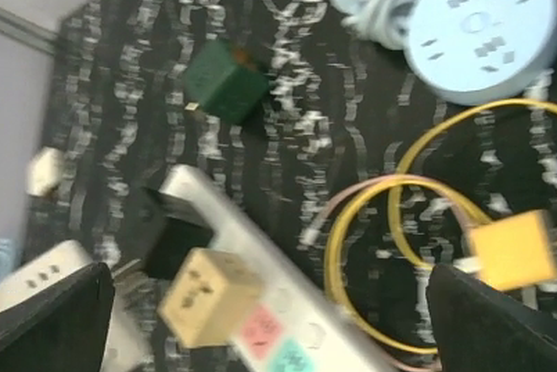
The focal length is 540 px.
Is the green cube left or right of the gripper, and by how much?
Answer: Left by 4.3 cm.
How far in the gripper's pointing direction does the green cube lie beyond the fingertips?
Answer: 32.6 cm.
